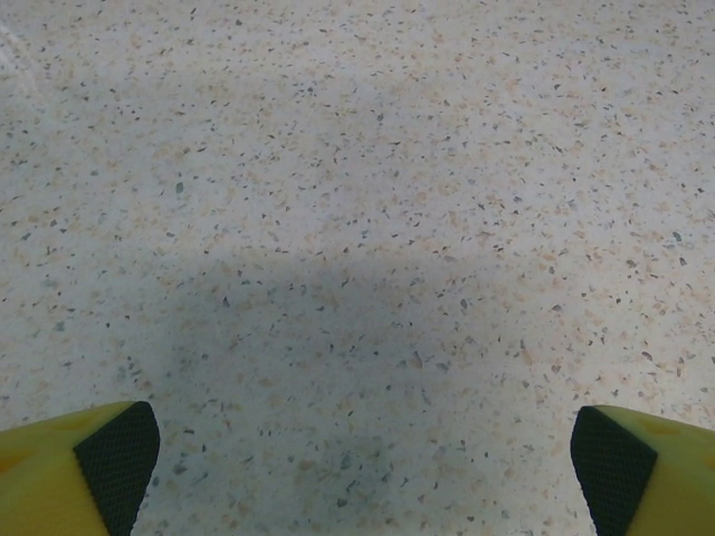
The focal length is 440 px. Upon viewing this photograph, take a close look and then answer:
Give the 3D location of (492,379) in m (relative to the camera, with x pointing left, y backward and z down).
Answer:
(-0.048, -0.155, 0.040)

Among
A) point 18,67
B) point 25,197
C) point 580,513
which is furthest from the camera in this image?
point 18,67

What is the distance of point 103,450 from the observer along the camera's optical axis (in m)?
0.08

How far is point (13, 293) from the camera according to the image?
163 mm

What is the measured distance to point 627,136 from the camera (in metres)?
0.20

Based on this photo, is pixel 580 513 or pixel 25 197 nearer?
pixel 580 513

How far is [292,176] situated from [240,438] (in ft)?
0.35

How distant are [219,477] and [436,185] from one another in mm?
139

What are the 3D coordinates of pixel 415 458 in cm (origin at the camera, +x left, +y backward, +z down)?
(-1.9, -14.4, 6.3)

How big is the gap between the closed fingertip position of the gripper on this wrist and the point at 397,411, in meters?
0.06

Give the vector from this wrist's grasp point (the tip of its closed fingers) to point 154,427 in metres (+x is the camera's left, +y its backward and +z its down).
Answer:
(0.045, -0.001, 0.000)

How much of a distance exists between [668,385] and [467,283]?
0.08 meters

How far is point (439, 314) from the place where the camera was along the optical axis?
16.5 cm

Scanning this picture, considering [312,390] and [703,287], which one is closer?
[312,390]

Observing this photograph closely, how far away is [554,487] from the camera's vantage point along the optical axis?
141 mm

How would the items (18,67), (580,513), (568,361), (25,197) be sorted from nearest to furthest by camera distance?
(580,513)
(568,361)
(25,197)
(18,67)

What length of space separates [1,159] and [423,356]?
0.20m

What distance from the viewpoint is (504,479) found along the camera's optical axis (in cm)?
14.2

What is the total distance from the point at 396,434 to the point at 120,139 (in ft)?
0.57

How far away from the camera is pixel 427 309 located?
6.52 inches

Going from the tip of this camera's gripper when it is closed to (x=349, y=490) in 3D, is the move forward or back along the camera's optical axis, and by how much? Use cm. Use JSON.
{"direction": "forward", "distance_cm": 4.6}

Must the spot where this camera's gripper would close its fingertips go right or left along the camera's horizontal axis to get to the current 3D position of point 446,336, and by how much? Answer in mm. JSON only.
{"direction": "right", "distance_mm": 32}

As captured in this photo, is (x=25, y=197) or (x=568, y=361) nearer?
(x=568, y=361)

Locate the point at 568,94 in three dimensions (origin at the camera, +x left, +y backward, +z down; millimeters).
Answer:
(-105, -214, -86)

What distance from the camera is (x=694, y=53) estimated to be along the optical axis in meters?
0.23

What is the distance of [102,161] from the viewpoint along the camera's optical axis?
0.622 feet

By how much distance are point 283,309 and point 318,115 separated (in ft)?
0.32
